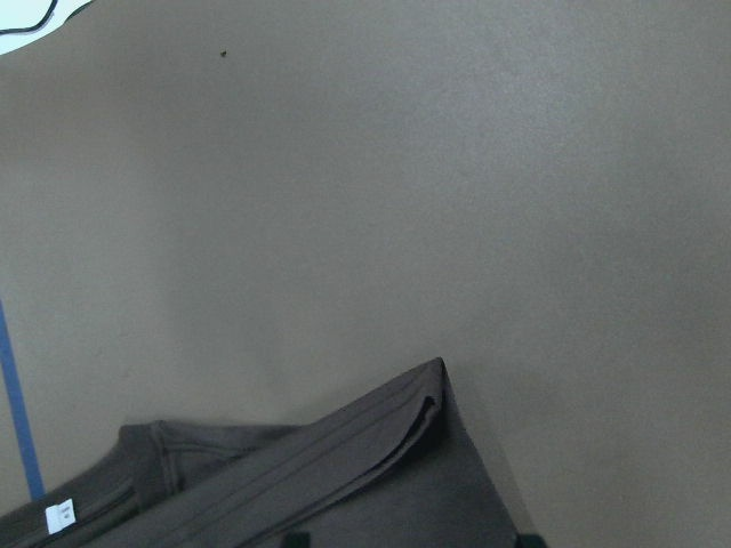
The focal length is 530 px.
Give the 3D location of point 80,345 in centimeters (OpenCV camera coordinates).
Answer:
(-15.5, 3.9, 28.5)

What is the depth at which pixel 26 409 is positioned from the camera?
0.952ft

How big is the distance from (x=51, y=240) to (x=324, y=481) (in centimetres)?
20.6

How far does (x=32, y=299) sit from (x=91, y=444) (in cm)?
9.1

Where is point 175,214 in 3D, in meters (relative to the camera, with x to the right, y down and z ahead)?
(-0.100, -0.030, 0.276)

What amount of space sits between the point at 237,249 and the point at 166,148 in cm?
7.3

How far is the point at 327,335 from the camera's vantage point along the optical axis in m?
0.24

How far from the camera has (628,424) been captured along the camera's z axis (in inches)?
7.93

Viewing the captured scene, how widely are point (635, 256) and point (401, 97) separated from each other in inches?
4.85

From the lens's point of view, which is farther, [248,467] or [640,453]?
[248,467]

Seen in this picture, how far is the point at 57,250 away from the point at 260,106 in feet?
0.47

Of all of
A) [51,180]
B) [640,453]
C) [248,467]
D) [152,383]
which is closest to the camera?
[640,453]

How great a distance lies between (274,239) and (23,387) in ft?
0.56

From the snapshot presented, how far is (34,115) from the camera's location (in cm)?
31.6

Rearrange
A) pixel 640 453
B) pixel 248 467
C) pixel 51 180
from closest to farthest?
1. pixel 640 453
2. pixel 248 467
3. pixel 51 180

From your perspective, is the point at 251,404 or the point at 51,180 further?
the point at 51,180

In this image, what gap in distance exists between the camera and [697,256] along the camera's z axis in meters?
0.20

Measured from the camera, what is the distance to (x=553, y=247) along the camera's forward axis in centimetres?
21.8

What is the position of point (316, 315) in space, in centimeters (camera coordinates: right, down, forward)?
(-2.3, 2.0, 24.6)

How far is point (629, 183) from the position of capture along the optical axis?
21.2cm

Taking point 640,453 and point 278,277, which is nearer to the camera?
point 640,453

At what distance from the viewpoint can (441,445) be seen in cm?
22.2

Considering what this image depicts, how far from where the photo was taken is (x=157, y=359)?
0.881ft
